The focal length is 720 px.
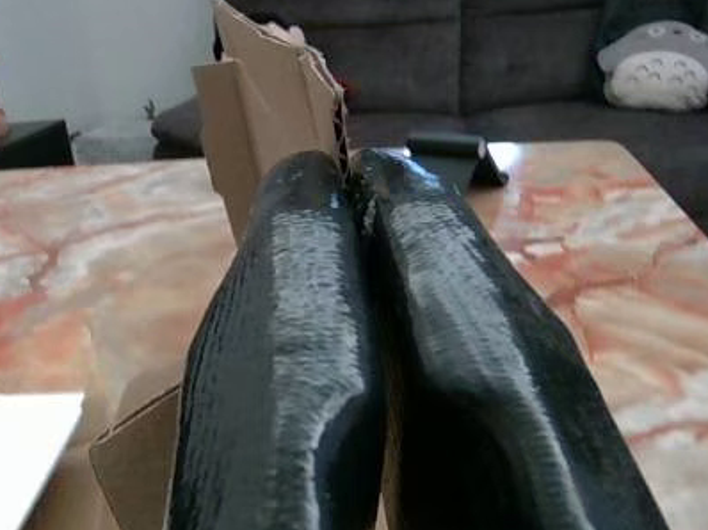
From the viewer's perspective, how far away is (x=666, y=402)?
1.242ft

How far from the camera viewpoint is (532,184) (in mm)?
703

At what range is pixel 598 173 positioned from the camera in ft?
2.359

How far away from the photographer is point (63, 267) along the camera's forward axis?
23.49 inches

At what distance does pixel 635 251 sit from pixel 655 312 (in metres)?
0.094

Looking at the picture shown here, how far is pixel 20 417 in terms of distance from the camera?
331 mm

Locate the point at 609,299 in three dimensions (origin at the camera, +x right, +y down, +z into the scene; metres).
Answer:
(0.161, 0.022, 0.482)

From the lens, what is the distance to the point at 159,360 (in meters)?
0.443

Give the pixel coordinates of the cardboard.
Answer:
(249,109)

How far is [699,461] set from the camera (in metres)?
0.338

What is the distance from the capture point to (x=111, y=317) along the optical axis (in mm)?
503

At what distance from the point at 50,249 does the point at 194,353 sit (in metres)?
0.626

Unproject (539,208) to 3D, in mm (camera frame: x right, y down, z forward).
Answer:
(157, -49, 640)

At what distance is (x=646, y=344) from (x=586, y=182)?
29.5 centimetres
